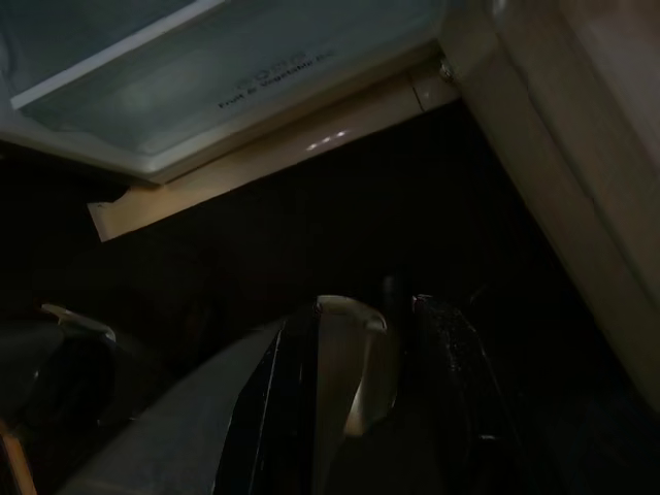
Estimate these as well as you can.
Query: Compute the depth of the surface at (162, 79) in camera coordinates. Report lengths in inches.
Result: 17.7 in
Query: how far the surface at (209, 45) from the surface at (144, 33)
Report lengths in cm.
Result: 7.4 cm
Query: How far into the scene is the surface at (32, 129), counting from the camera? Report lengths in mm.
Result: 418 mm
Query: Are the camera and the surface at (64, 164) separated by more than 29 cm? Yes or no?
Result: yes
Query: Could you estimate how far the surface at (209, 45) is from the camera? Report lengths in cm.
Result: 42.3 cm
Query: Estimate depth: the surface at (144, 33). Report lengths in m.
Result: 0.362 m
